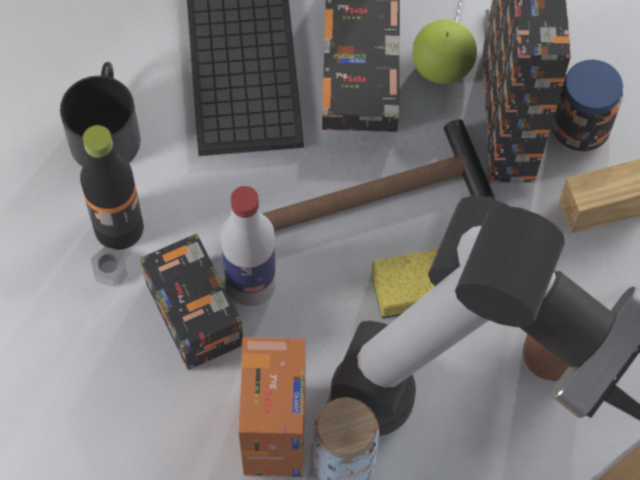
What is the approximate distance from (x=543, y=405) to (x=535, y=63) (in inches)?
15.99

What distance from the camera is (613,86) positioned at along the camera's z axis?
6.415ft

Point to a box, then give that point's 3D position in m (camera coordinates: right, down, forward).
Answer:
[361, 65], at (0.051, -0.215, 2.042)

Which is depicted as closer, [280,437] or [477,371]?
[280,437]

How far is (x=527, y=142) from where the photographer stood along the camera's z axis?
75.80 inches

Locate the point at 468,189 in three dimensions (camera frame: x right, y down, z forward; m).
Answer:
(0.180, -0.061, 2.002)

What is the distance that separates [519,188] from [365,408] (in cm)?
40.4

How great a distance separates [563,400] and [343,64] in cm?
63.0

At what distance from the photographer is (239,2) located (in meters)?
2.10

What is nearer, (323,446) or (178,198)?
(323,446)

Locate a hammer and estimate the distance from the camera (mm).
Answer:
(395, 183), 1992 mm

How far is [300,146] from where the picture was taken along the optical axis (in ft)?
6.67

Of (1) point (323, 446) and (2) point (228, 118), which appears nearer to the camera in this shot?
(1) point (323, 446)

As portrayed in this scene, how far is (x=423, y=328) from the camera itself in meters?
1.59

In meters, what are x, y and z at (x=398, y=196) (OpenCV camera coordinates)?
(0.096, -0.053, 2.013)

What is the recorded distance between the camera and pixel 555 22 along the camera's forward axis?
176.3 cm

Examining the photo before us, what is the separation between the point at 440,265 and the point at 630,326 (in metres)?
0.20

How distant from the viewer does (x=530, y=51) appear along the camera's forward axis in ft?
5.73

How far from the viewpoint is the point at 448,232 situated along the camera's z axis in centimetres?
156.0
